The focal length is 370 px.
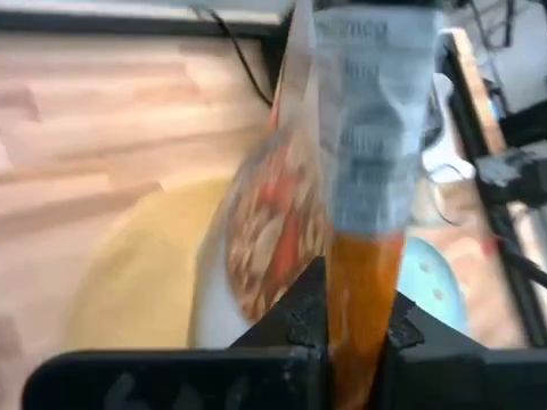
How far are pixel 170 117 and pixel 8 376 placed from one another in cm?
31.4

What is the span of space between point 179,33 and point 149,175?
19.9 cm

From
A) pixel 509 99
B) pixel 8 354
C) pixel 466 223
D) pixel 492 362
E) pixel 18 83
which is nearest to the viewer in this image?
pixel 492 362

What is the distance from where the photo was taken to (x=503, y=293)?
0.764 metres

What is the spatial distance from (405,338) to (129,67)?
486mm

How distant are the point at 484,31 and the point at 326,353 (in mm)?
3500

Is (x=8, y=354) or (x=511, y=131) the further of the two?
(x=511, y=131)

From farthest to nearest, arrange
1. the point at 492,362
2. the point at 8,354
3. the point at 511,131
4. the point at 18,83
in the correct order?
the point at 511,131 → the point at 18,83 → the point at 8,354 → the point at 492,362

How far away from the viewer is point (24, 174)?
38.9 centimetres

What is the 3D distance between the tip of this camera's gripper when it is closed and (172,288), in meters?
0.358

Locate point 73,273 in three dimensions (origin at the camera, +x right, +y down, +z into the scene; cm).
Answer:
(-20.3, 7.1, 39.0)

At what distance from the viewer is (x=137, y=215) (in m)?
0.430

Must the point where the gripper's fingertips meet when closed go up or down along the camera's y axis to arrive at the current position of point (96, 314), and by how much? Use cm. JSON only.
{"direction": "down", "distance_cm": 9.3}

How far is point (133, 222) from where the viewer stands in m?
0.427

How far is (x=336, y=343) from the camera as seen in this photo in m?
0.065

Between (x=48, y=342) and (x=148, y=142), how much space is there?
23.4cm

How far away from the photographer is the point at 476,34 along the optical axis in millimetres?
2735

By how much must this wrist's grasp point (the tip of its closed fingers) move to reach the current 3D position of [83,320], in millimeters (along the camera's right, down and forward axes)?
(-209, 97, 276)

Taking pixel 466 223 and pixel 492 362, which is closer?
pixel 492 362

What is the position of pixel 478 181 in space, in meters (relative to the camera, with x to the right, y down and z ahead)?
(0.455, -0.052, 0.787)

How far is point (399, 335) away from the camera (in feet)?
0.199

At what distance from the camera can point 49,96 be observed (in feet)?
1.360

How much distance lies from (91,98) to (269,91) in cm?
23.8

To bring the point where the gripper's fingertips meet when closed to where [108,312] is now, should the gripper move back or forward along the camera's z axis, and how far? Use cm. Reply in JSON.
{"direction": "forward", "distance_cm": 28.8}

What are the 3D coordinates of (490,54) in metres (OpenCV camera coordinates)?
(1.691, -1.177, 2.743)

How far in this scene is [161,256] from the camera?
0.433 meters

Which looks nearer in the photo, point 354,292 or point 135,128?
point 354,292
